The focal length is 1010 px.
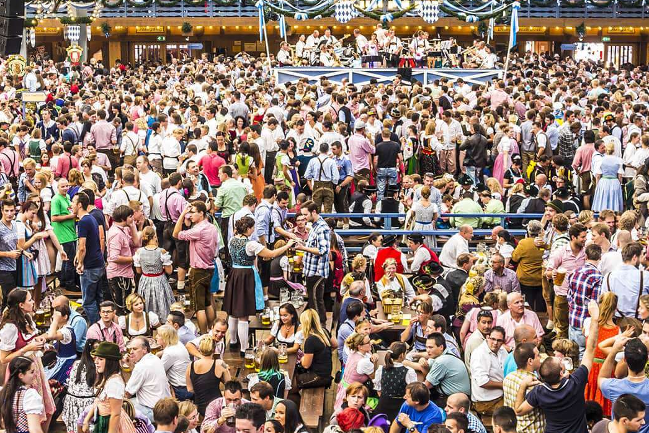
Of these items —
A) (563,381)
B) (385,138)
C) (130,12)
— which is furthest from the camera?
(130,12)

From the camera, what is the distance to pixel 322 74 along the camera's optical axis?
20.4m

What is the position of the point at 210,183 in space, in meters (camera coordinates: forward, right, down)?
(10.74, -1.21, -0.35)

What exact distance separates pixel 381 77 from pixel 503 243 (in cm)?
1332

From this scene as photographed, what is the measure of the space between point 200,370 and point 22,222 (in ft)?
11.0

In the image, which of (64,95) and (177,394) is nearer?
(177,394)

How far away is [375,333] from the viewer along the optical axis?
269 inches

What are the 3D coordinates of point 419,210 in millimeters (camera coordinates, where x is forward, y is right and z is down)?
(9098, 860, -51)

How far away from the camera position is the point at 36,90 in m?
18.7

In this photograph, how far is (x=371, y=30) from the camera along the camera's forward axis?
31978 millimetres

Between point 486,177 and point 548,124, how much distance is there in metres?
1.70

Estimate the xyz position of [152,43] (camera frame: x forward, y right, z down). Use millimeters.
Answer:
(33982, -5758, -5801)

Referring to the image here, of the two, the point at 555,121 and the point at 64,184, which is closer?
the point at 64,184

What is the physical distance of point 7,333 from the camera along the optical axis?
6.09 meters

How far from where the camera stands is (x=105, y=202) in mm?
8971

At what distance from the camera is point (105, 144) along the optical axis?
13029mm

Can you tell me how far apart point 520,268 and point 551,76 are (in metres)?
14.1

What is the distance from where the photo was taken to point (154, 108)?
1479cm

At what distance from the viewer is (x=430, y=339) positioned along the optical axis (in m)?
5.67

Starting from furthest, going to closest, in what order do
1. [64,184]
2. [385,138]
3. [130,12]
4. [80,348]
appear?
1. [130,12]
2. [385,138]
3. [64,184]
4. [80,348]

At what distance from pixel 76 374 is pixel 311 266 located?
115 inches

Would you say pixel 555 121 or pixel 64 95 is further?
pixel 64 95

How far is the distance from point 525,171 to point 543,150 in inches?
16.5
